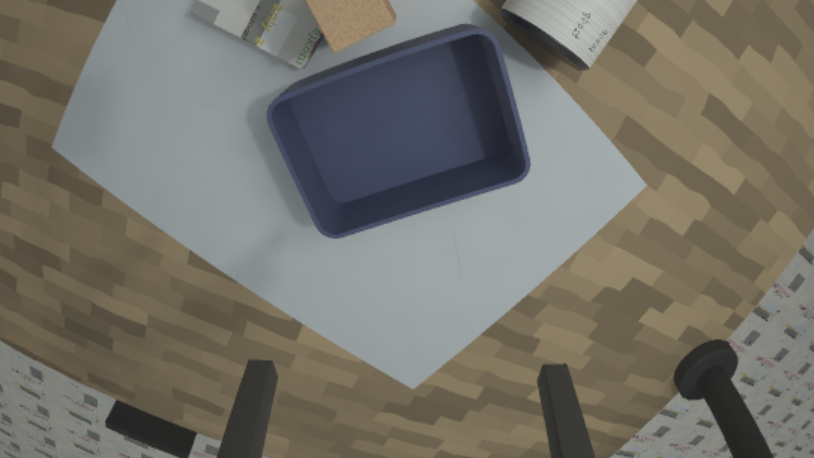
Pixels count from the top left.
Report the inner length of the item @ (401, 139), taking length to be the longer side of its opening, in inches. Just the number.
6.1
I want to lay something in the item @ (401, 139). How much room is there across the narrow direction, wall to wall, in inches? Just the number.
4.2
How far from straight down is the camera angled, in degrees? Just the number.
28
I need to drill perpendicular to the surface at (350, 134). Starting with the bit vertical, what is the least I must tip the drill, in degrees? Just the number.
0
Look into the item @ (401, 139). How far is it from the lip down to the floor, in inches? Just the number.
2.2
